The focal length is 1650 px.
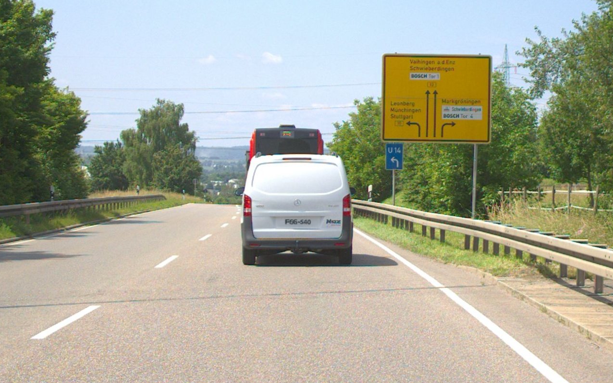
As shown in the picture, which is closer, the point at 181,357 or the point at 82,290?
the point at 181,357

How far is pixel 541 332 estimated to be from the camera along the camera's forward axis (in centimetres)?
1596

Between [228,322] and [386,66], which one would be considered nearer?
[228,322]

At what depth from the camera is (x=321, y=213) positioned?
26418 millimetres

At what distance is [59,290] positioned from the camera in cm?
2176

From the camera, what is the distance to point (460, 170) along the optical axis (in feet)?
209

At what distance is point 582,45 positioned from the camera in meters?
38.0

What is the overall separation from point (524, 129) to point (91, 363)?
2067 inches

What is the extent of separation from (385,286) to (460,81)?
34.5 m

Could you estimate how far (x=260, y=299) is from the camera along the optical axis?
2010cm

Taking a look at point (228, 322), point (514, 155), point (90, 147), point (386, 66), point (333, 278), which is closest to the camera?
point (228, 322)

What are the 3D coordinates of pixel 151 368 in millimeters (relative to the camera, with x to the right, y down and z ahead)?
(-1216, 1374, 12908)

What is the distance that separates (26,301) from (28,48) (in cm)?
3675

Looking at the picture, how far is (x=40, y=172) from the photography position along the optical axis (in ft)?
224

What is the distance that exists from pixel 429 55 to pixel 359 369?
44088 millimetres

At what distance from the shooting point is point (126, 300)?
65.7 ft

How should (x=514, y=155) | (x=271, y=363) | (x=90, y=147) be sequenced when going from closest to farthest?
(x=271, y=363)
(x=514, y=155)
(x=90, y=147)

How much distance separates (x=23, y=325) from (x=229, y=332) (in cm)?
233

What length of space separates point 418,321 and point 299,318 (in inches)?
51.3

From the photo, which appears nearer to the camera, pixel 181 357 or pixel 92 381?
pixel 92 381

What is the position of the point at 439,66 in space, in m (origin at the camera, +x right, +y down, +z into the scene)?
(4.56, -4.27, 56.38)

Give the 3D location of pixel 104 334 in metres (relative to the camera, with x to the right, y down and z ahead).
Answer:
(-1.91, 1.35, 15.64)

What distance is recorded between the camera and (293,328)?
53.4 feet
